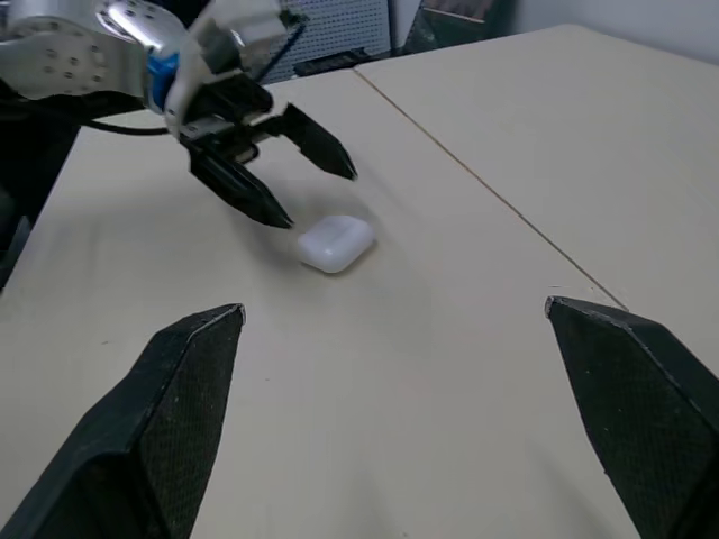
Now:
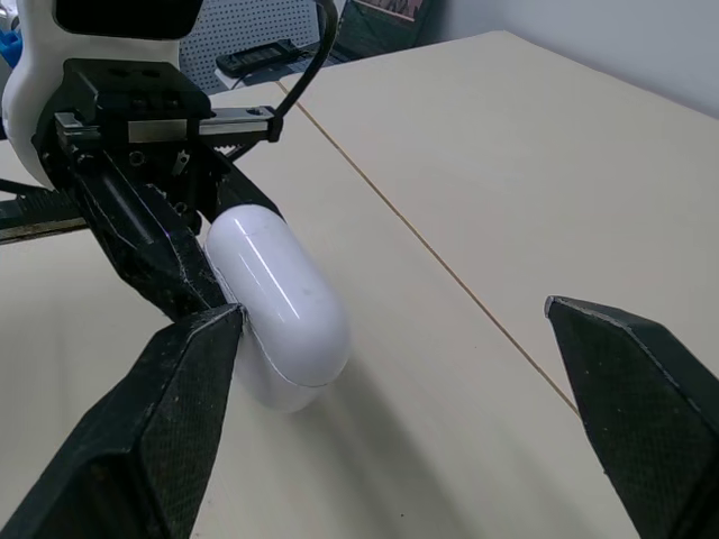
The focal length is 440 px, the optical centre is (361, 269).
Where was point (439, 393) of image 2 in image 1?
[493, 304]
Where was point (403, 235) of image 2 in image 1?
[464, 185]
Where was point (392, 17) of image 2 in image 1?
[461, 20]
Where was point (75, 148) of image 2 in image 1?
moved
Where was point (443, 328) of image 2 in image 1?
[499, 255]
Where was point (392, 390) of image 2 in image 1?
[448, 300]
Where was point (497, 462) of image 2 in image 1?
[546, 356]
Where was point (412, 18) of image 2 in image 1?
[482, 20]
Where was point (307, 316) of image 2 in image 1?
moved
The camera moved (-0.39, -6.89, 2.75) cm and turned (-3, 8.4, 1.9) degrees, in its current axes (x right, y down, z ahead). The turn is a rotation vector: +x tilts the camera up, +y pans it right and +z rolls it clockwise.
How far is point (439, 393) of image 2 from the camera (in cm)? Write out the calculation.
In image 1: (493, 304)
Lens distortion: small
Corrected for the turn = (493, 304) rotated by (3, -8.4, -1.9) degrees = (426, 277)
Parallax in y = 277 - 393 = -116 px
Pixels from centre = 277 - 269 = 8 px
Depth = (focal length * move down - pixels from centre * move ahead) / parallax = (440 * (-6.89) - 8 * 2.75) / (-116) = (-3031.6 - 22) / (-116) = -3053.6 / (-116) = 26.3 cm
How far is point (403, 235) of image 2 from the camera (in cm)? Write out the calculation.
In image 1: (464, 185)
Lens distortion: small
Corrected for the turn = (464, 185) rotated by (3, -8.4, -1.9) degrees = (395, 161)
Parallax in y = 161 - 235 = -74 px
Pixels from centre = 161 - 269 = -108 px
Depth = (focal length * move down - pixels from centre * move ahead) / parallax = (440 * (-6.89) - (-108) * 2.75) / (-74) = (-3031.6 - (-297)) / (-74) = -2734.6 / (-74) = 37.0 cm
